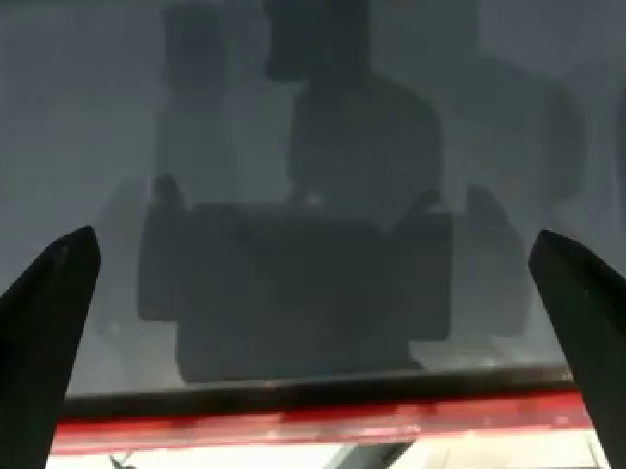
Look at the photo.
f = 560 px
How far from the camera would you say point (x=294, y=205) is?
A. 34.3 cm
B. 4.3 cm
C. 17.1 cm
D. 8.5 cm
C.

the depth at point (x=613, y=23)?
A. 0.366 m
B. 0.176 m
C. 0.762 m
B.

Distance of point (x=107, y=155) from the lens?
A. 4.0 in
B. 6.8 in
B.

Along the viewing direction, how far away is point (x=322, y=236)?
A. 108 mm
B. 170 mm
B.

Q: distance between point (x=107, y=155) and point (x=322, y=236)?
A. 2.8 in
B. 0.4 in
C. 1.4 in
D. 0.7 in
A.

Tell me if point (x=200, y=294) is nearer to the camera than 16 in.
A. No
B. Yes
B.

